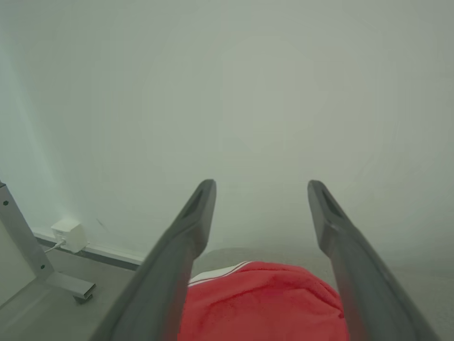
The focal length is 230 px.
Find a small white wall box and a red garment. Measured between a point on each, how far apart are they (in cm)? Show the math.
Small white wall box: pixel (66, 228), depth ~ 71.3 cm
Red garment: pixel (268, 302), depth ~ 25.3 cm
Gap in the image plane ~ 62.0 cm
Depth gap = 71.3 - 25.3 = 46.0 cm
Straight-line distance = sqrt(gap in the image plane**2 + depth gap**2) = sqrt(62.0**2 + 46.0**2) = 77.2 cm
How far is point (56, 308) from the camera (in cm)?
63.1
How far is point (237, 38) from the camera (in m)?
0.400
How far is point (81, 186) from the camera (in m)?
0.660
